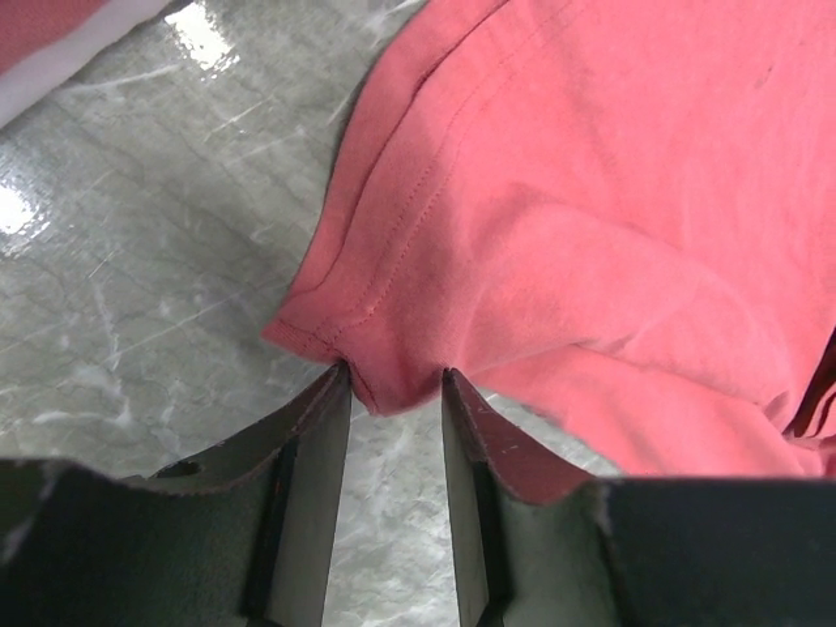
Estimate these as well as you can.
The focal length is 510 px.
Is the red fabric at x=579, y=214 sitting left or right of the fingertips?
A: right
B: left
A

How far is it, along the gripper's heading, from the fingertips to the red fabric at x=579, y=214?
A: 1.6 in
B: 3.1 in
B

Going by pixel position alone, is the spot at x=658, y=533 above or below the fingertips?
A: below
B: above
A

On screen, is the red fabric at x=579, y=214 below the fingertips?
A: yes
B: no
B

